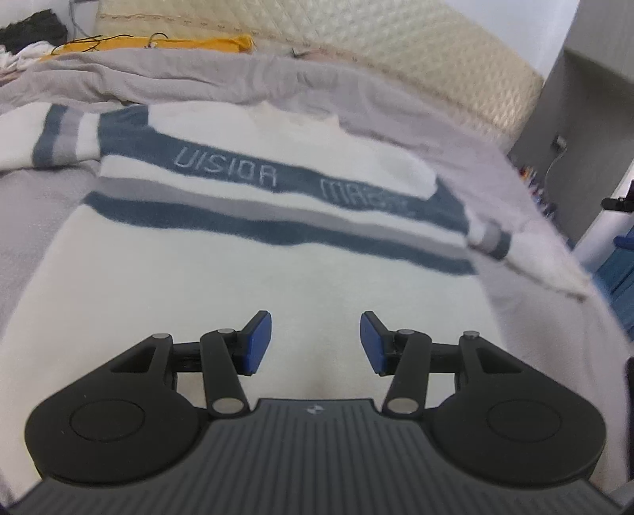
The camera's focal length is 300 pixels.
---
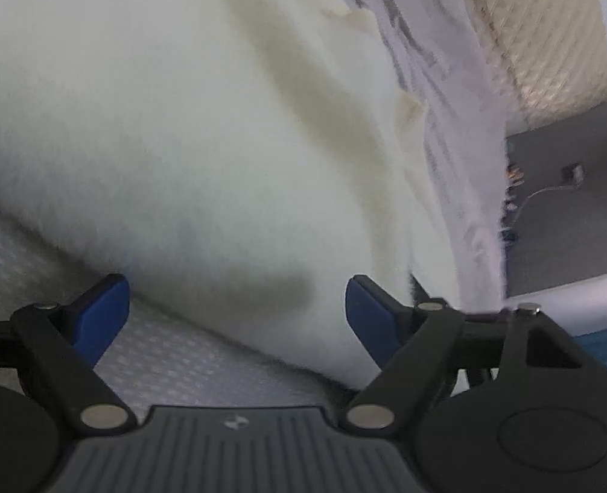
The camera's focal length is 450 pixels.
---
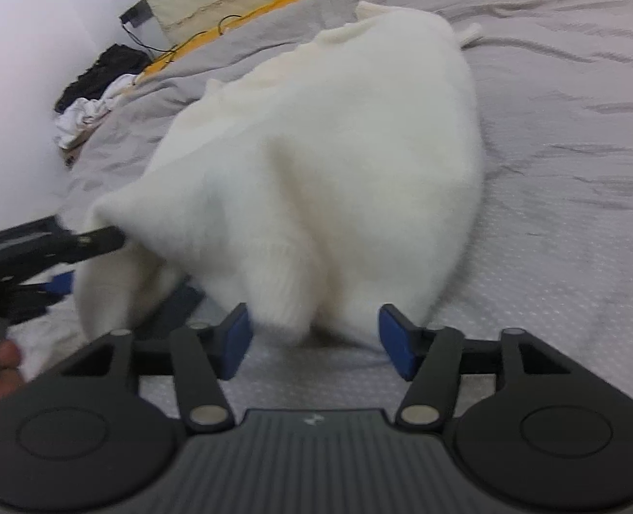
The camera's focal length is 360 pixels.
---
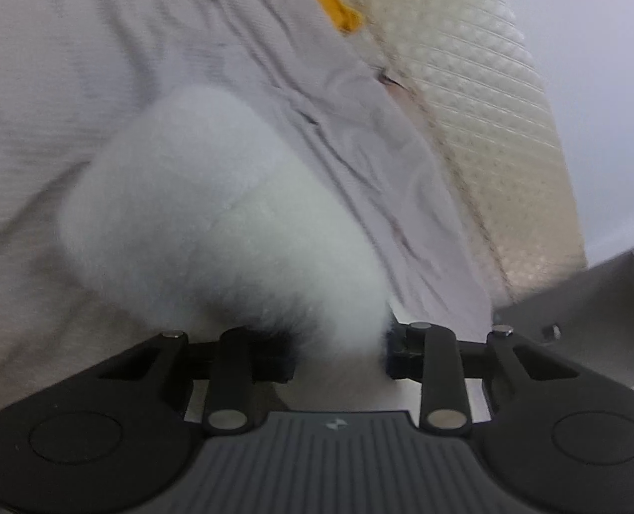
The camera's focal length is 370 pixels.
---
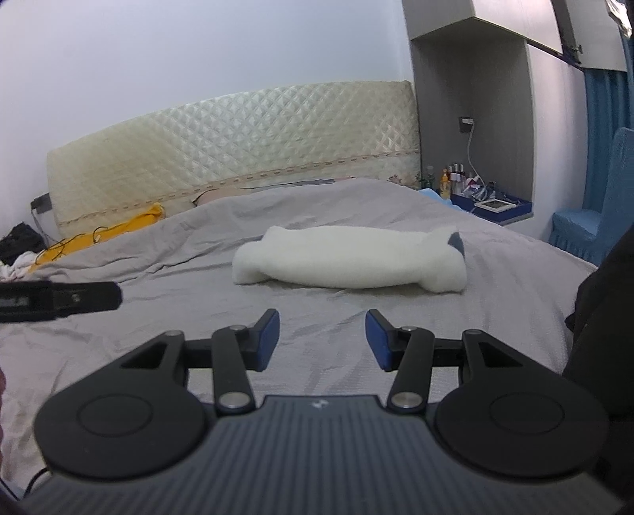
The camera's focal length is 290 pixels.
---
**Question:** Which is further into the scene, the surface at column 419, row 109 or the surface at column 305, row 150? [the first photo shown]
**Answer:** surface at column 419, row 109

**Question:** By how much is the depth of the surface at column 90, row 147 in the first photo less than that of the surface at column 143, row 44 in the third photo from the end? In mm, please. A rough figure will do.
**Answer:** 831

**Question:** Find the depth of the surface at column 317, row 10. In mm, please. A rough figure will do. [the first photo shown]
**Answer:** 735

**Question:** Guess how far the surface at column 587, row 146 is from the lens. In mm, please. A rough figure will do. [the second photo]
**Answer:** 1449

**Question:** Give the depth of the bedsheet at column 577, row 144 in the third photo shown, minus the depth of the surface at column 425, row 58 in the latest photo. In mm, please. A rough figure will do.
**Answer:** -986

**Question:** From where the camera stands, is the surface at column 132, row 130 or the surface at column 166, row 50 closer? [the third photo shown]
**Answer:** surface at column 132, row 130

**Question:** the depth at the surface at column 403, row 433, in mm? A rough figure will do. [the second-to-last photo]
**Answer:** 60

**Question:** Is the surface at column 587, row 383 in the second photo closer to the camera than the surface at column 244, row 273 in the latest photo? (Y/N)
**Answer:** Y

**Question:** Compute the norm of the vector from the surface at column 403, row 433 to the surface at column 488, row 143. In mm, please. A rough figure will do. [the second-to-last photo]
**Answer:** 1119

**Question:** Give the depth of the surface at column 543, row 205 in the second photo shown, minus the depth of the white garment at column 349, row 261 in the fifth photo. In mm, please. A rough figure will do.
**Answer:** 1091

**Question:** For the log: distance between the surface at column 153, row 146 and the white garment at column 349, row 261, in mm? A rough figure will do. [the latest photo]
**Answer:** 990

